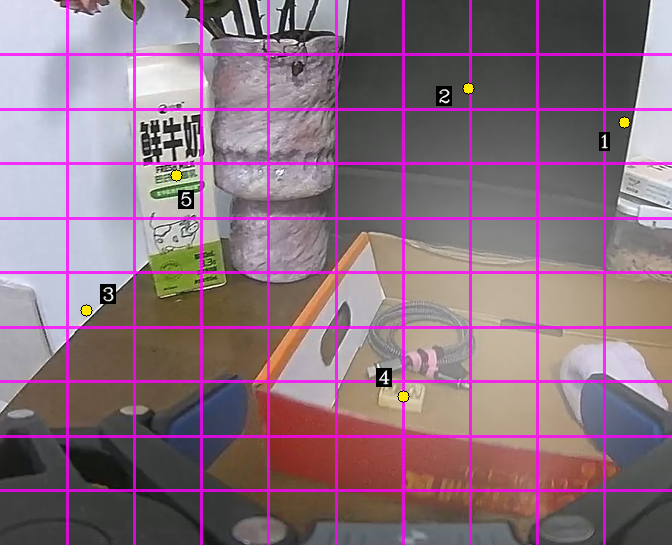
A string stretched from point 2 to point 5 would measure 26.6 centimeters.
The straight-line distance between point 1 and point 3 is 78.7 centimeters.
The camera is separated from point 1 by 36.7 centimeters.
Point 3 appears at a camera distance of 78.4 centimeters.
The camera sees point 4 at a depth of 36.4 centimeters.
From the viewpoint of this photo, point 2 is 40.0 centimeters away.
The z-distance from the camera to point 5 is 45.1 centimeters.
